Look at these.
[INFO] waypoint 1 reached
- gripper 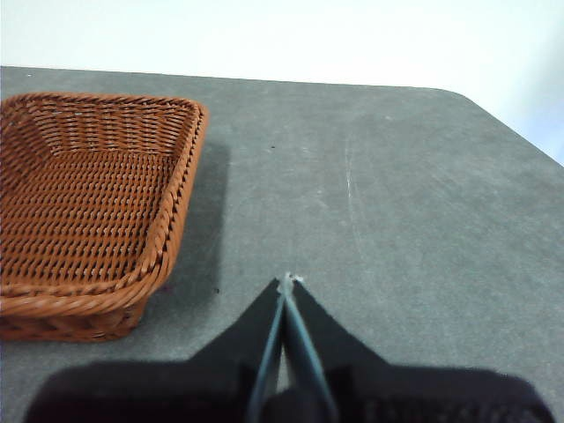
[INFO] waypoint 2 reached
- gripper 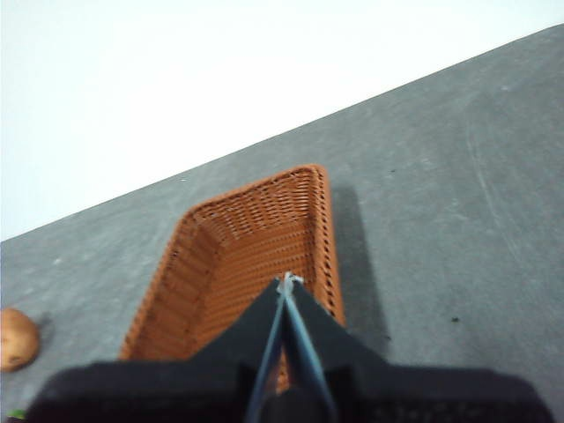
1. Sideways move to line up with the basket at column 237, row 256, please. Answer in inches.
left by 2.4
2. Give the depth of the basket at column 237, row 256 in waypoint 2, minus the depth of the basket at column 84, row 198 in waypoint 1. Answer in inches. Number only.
5.1
